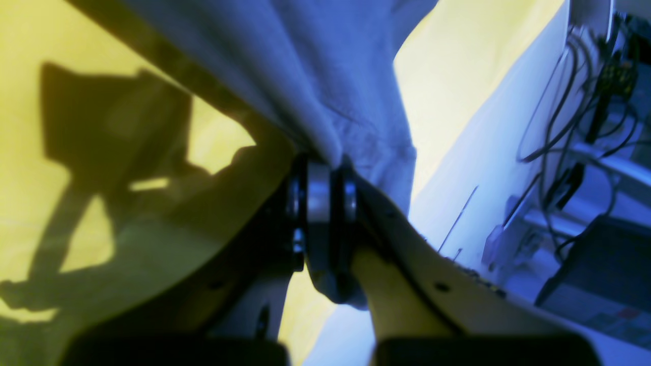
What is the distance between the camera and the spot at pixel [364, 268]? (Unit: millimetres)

87 millimetres

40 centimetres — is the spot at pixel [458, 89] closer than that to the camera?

yes

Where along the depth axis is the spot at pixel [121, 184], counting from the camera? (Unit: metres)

0.107 metres

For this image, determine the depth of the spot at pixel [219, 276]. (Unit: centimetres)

6.1 centimetres

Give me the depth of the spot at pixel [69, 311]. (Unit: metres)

0.114 metres

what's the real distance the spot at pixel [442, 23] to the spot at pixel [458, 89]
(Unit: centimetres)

7.8 centimetres

